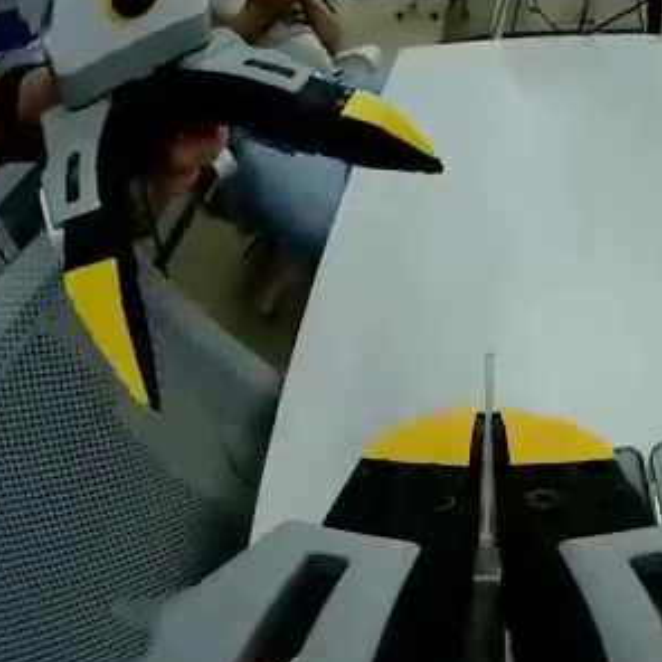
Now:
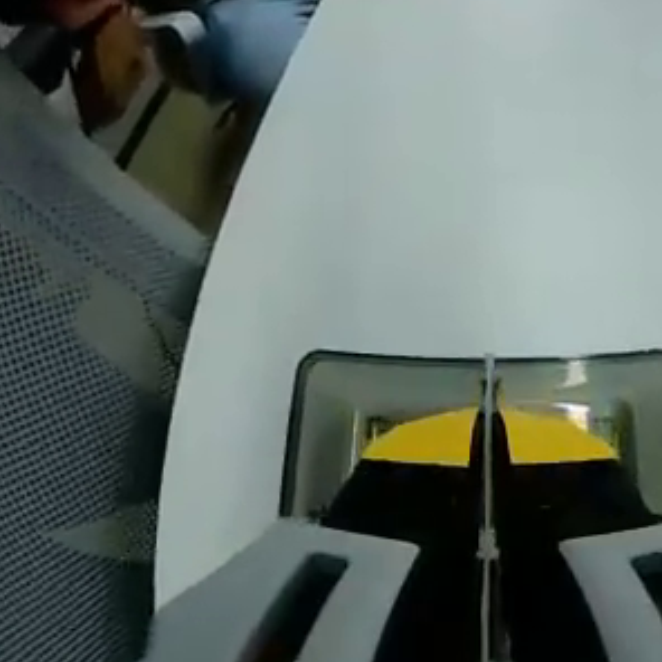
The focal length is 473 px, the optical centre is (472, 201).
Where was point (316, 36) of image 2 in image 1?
[359, 193]
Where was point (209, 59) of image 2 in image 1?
[241, 191]
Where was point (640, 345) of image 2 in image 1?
[626, 445]
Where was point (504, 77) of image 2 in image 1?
[515, 235]
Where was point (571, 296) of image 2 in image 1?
[571, 412]
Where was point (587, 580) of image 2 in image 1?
on the gripper
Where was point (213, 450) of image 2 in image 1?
hidden
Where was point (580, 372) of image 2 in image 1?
hidden
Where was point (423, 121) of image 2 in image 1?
[451, 277]
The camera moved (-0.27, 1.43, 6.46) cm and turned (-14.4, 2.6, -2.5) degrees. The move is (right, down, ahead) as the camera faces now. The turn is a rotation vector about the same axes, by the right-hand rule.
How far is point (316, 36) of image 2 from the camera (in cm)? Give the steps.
Match in image 1: (359, 193)
Lens distortion: too large to triangulate
Estimated depth ≈ 32.3 cm
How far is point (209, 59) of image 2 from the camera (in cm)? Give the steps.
Match in image 1: (241, 191)
Lens distortion: too large to triangulate
Estimated depth ≈ 76.3 cm
